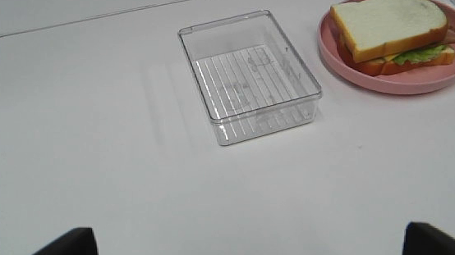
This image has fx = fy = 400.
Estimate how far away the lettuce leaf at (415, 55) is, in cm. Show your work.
Physical size ≈ 6.4 cm
Opposite edges: (393, 60), (441, 51)
Apparent size = sqrt((441 - 393)^2 + (60 - 51)^2) = 49 px
Distance from the camera = focal length * physical size / apparent size = 400 * 6.4 / 49 = 52.2 cm
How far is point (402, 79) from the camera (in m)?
0.53
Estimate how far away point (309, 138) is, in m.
0.48
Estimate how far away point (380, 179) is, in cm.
43.3
